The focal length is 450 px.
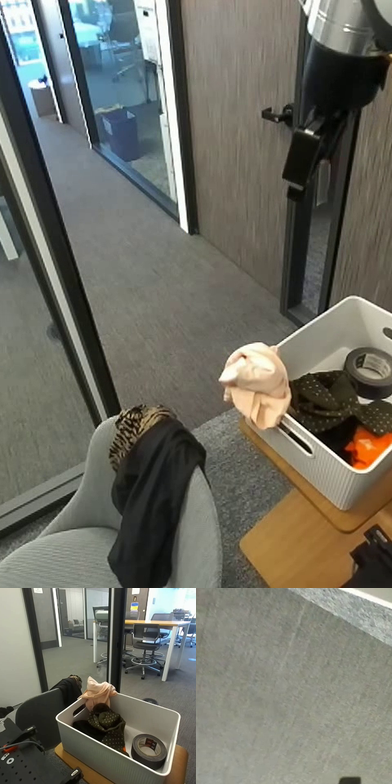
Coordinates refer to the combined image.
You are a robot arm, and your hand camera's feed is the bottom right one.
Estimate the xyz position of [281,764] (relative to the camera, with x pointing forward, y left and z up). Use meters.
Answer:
(1.907, 0.052, -0.326)

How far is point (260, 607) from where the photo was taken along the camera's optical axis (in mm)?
1595

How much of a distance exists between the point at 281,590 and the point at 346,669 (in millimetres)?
331

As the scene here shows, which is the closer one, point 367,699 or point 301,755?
point 367,699

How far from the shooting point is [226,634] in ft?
5.571

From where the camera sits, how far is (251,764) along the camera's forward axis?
197.1 centimetres

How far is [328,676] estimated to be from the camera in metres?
1.617

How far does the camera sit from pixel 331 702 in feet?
5.460

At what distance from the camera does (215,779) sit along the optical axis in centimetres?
210.4

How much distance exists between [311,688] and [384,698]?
0.275 meters

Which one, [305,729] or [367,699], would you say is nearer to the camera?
[367,699]

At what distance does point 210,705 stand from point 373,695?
676 millimetres

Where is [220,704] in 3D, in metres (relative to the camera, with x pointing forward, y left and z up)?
(1.869, 0.276, -0.076)

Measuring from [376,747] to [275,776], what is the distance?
0.500 m

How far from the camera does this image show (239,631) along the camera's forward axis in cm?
167.2

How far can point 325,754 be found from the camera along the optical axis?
5.887 feet

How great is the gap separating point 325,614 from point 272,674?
1.074ft

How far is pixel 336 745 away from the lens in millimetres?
1749

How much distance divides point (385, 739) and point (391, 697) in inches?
7.24

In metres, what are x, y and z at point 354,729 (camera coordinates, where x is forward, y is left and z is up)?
(1.682, -0.225, -0.162)
